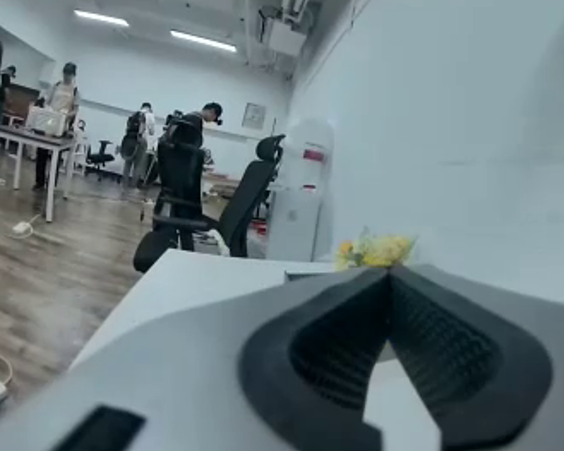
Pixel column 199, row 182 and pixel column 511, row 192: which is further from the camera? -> Pixel column 199, row 182, by depth.
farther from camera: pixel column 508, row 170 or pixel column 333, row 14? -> That's pixel column 333, row 14.
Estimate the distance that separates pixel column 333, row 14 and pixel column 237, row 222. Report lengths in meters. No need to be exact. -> 2.3 m or so.
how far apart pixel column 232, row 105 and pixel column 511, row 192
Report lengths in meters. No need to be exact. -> Approximately 5.3 m.
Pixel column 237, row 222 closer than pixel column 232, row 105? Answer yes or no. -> Yes
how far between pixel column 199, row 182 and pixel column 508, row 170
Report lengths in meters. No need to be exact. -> They're about 1.8 m apart.
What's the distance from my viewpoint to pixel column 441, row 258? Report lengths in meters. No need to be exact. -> The camera is 0.5 m from pixel column 441, row 258.
